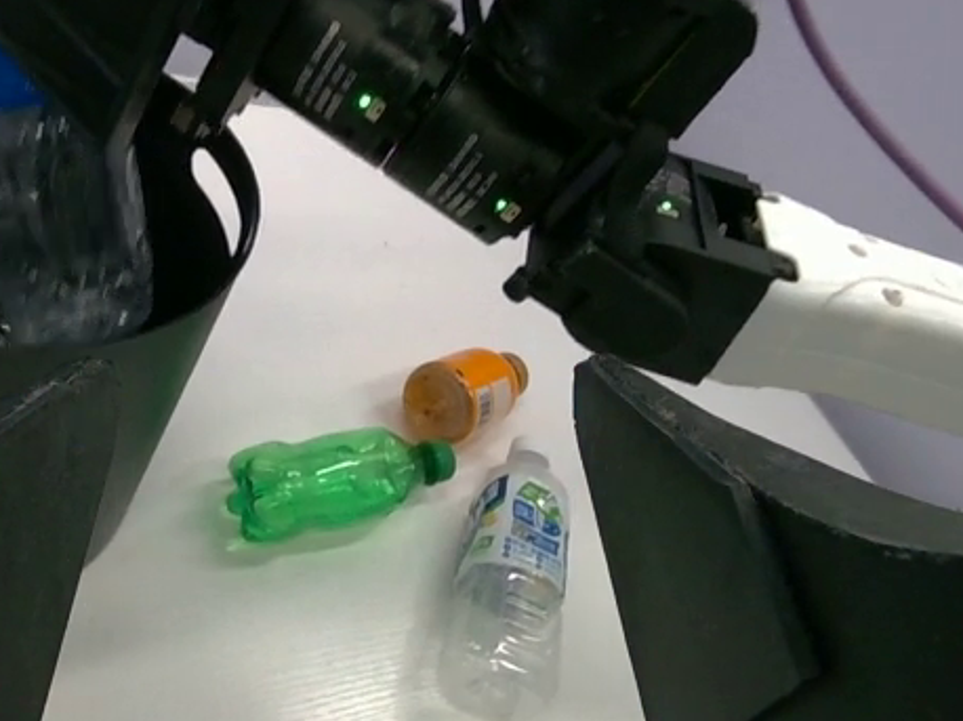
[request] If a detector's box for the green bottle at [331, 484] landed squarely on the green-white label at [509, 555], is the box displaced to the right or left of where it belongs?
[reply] Right
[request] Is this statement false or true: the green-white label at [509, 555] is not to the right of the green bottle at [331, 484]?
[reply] False
